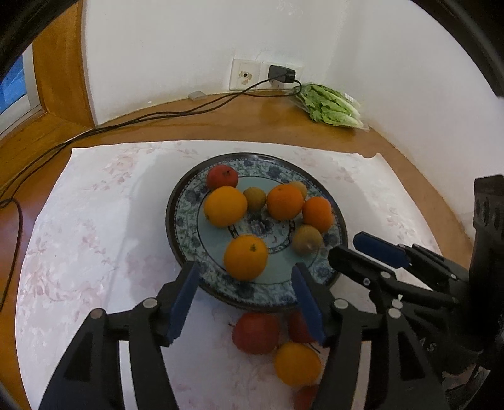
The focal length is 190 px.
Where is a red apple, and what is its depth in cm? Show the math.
Pixel: (221, 175)
Edges: (206, 178), (238, 174)
Size in the image = √((238 − 206)² + (178 − 174)²) = 32 px
Real size ≈ 3.0 cm
Depth = focal length × real size / size in the image = 190 × 3.0 / 32 = 17.8 cm
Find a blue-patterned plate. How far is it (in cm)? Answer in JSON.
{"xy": [193, 238], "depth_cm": 15.9}
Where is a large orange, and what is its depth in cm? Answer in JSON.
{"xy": [317, 209], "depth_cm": 16.8}
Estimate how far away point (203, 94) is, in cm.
37.7
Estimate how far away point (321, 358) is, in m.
0.118
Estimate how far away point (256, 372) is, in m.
0.109
